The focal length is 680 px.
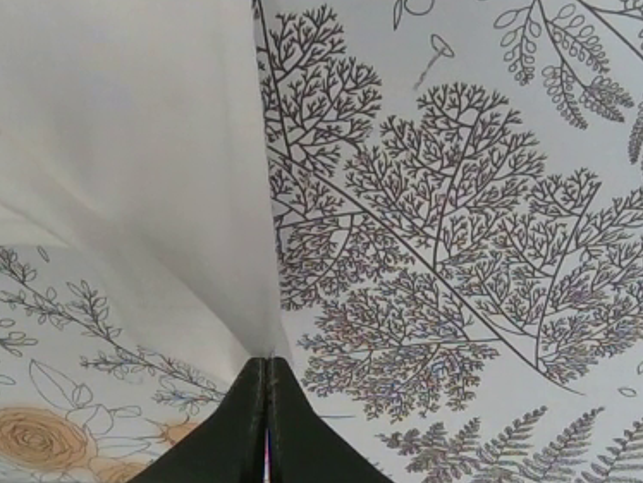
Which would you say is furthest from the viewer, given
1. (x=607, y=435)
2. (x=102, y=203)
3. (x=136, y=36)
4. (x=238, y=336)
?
(x=607, y=435)

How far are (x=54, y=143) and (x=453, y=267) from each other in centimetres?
10.2

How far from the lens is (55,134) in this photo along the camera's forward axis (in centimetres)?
14.3

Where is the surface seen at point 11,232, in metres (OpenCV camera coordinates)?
(-0.078, -0.002, 0.165)

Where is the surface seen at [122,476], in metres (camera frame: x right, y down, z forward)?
(-0.074, 0.088, 0.242)

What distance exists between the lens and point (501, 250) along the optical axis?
17.5 centimetres

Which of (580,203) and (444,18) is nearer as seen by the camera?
(444,18)

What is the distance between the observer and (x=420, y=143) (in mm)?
155

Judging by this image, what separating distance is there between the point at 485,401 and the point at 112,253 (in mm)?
124

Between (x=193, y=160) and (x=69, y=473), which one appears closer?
(x=193, y=160)

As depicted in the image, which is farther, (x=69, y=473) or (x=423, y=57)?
(x=69, y=473)

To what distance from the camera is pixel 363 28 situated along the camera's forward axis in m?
0.138

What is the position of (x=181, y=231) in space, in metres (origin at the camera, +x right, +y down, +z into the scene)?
(-0.034, -0.002, 0.161)

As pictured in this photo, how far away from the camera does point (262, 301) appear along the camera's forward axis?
179 millimetres

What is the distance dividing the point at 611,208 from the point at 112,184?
0.118 metres

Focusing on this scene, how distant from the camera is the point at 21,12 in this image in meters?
0.127

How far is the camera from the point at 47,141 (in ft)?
0.473

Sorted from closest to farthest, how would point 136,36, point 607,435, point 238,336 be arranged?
point 136,36, point 238,336, point 607,435

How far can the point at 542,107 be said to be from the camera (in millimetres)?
150

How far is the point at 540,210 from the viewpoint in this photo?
168mm

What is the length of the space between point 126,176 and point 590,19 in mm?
101

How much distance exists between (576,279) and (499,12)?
0.078 m
